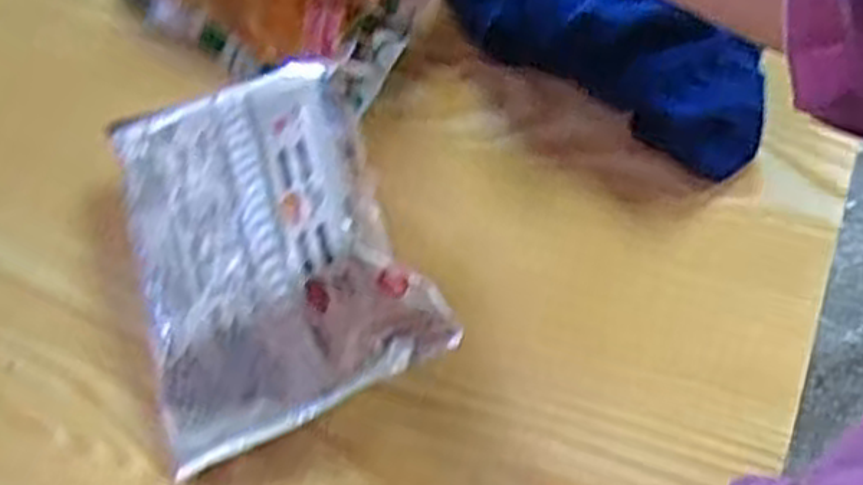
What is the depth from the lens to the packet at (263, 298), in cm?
51.8
